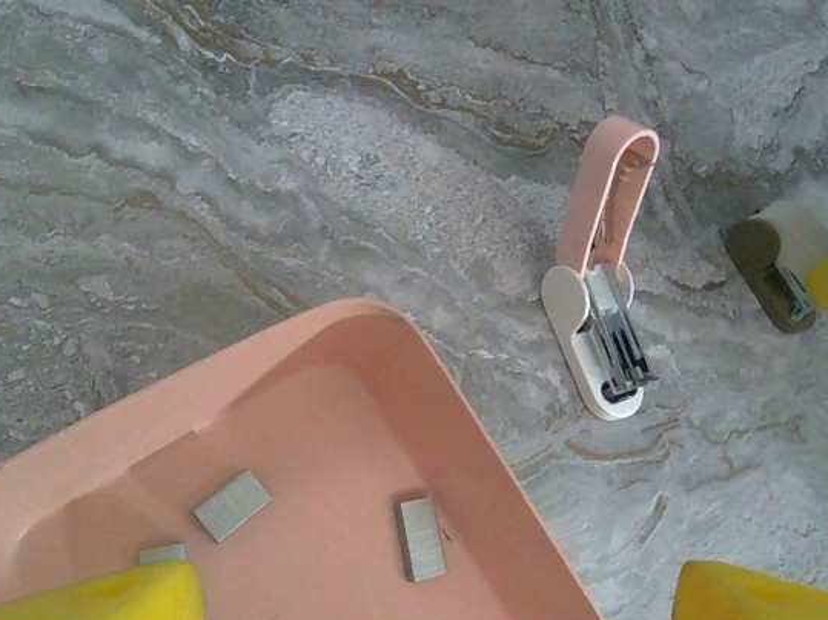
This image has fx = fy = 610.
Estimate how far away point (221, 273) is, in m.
0.20
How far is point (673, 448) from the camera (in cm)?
25.9
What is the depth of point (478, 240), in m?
0.25
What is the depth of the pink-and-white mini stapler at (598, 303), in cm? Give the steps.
Real size ~ 10.9 cm
Edge pixels: (597, 413), (601, 121)
Size in the image = sqrt((601 - 597)**2 + (413 - 121)**2) = 292 px
Depth = focal length * real size / size in the image = 610 * 10.9 / 292 = 22.8 cm
